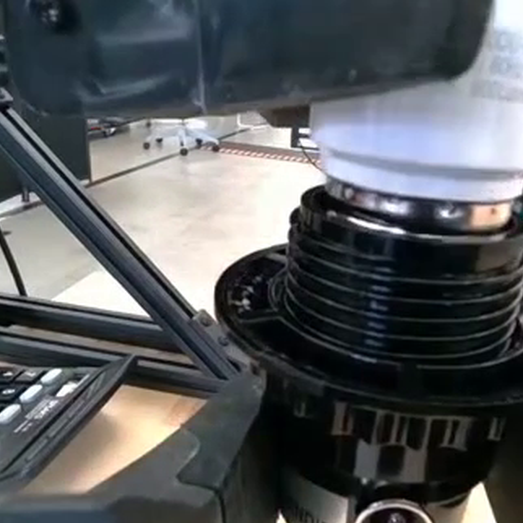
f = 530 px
Centering the claw on the black threaded socket at (x=406, y=317) means moving it 0.1 cm to the right and 2.6 cm up.
In this image, the depth of the black threaded socket at (x=406, y=317) is roughly 7.3 cm.
